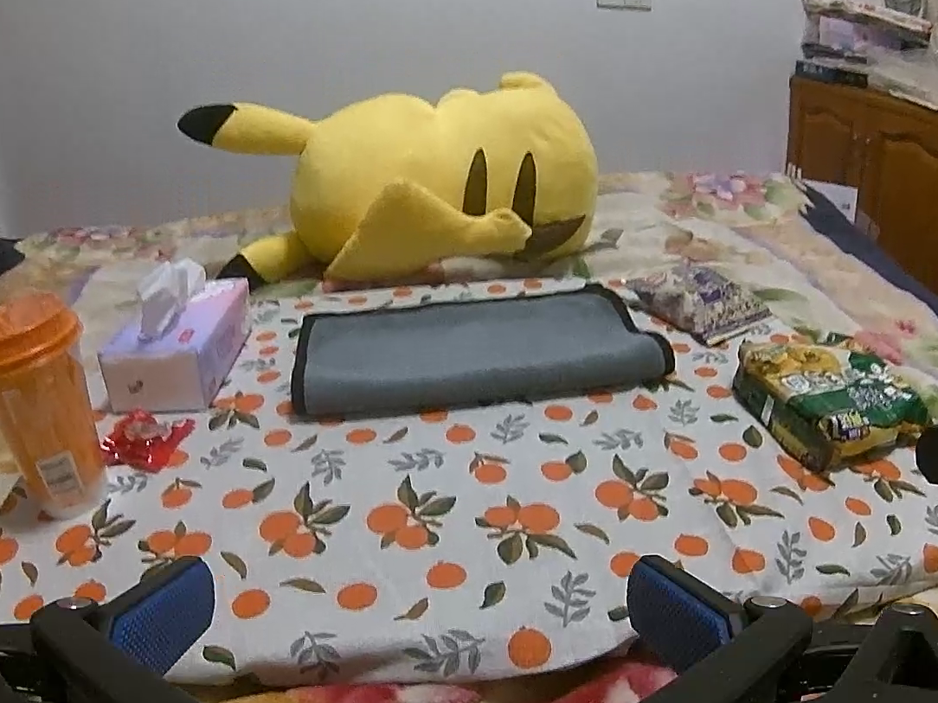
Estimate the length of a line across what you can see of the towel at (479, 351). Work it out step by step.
True size ≈ 29.8 cm
Edge pixels: (292, 371), (658, 333)
Apparent size = √((658 - 292)² + (371 - 333)²) = 368 px
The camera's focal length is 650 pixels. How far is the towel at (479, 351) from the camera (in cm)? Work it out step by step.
Depth = focal length × true size / apparent size = 650 × 29.8 / 368 = 52.6 cm
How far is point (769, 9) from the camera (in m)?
1.494
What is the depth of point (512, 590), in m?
0.321
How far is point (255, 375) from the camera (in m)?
0.541
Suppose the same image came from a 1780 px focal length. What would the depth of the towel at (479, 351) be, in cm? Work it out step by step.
Depth = focal length × true size / apparent size = 1780 × 29.8 / 368 = 144.1 cm
